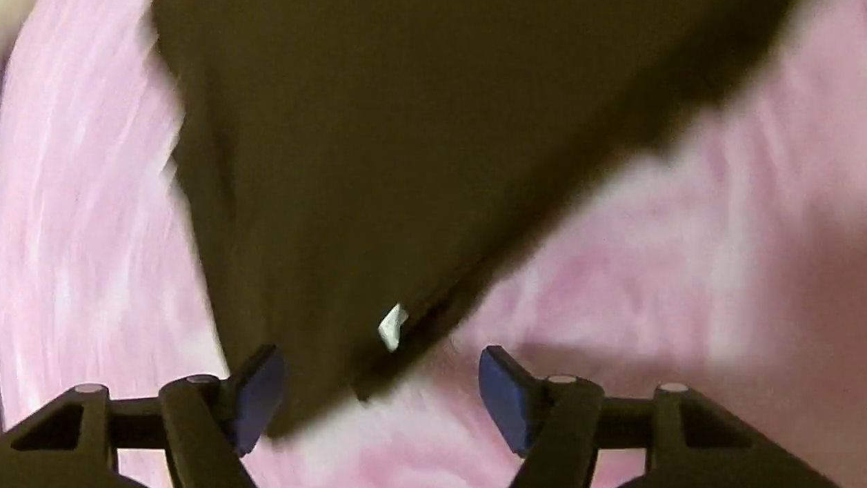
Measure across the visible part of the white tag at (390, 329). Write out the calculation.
True size ≈ 1.6 cm
Endpoints: (385, 346), (399, 304)
Apparent size = sqrt((399 - 385)^2 + (346 - 304)^2) = 44 px
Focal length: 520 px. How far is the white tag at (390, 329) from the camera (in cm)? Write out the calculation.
Distance from the camera = focal length * true size / apparent size = 520 * 1.6 / 44 = 18.9 cm
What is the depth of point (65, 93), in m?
0.50
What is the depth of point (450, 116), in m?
0.18
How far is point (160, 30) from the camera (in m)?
0.35
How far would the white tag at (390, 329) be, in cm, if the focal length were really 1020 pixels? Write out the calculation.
Distance from the camera = focal length * true size / apparent size = 1020 * 1.6 / 44 = 37.1 cm
